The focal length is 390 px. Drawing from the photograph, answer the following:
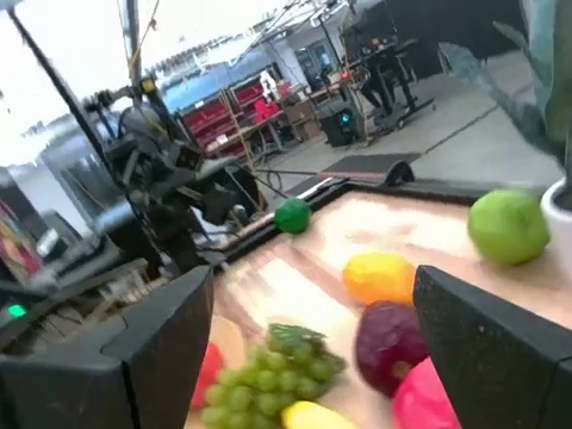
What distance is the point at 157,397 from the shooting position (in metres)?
0.070

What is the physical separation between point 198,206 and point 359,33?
191.80 inches

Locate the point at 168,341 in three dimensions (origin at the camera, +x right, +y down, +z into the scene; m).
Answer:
(-0.023, 0.024, 0.074)

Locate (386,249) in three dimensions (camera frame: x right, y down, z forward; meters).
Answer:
(0.137, 0.048, 0.530)

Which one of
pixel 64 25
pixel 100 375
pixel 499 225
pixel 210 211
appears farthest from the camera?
pixel 64 25

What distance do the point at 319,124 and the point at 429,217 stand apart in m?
4.825

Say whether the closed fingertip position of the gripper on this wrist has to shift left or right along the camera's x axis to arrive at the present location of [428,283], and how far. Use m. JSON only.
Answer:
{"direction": "right", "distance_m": 0.027}

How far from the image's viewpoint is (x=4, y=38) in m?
3.422

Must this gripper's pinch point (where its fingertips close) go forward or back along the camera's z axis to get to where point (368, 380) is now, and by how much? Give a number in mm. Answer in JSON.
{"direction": "forward", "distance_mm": 180}

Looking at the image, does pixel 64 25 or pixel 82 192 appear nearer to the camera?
pixel 64 25

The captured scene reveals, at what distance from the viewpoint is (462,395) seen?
0.083 m

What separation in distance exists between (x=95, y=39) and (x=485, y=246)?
3913 millimetres

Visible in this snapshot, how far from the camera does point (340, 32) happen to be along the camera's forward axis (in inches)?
193.63

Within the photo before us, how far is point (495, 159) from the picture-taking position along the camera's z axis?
2940 mm

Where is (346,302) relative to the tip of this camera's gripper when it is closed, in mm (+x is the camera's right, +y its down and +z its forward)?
(63, 85, 352)

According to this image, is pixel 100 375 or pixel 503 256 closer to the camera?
pixel 100 375

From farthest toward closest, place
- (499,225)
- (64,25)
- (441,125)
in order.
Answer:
1. (441,125)
2. (64,25)
3. (499,225)

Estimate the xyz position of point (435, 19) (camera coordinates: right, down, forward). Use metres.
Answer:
(1.715, -2.239, 4.467)

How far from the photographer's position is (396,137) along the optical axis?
4.844 m

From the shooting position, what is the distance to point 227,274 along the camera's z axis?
2.398 ft

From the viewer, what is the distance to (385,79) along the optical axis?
4.820 m

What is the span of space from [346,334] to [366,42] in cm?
507.7

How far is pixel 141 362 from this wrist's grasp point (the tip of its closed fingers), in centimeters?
5.7

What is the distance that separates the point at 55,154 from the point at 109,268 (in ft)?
12.483

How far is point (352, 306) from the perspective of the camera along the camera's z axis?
0.449 meters

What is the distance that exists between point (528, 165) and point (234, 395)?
2877 millimetres

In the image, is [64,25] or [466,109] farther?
[466,109]
